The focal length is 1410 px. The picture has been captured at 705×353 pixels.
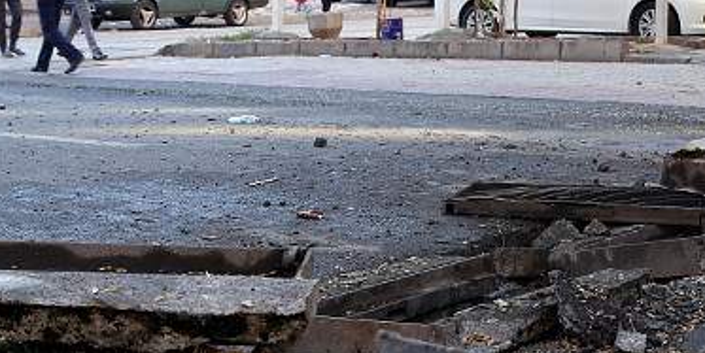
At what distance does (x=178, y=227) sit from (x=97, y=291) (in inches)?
119

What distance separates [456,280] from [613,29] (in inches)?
671

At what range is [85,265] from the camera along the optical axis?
4.20 m

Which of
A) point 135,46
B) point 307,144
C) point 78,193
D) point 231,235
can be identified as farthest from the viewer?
point 135,46

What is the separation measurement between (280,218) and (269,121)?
170 inches

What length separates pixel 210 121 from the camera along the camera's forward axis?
1097 centimetres

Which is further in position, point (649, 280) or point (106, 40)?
point (106, 40)

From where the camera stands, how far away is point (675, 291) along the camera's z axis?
192 inches

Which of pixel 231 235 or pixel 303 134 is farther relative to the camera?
pixel 303 134

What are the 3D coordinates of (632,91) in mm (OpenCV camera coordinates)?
(2715, -826, 13676)

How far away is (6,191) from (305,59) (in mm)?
12370

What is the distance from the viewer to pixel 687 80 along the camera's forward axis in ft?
48.7

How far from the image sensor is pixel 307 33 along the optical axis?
26368 millimetres

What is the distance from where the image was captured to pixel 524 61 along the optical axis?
727 inches

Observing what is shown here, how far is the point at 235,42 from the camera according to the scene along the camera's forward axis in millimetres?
21698

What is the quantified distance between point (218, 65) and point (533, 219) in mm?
13098

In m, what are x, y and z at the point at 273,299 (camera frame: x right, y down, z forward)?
(-0.18, 0.29, 3.29)

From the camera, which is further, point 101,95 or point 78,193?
point 101,95

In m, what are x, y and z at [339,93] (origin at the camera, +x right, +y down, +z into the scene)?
(-0.13, -0.81, 13.74)

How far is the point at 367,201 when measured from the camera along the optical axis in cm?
712

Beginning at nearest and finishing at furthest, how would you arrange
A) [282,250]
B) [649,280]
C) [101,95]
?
[282,250], [649,280], [101,95]

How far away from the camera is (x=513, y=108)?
12.0 meters

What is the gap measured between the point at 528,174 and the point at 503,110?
4.06 m
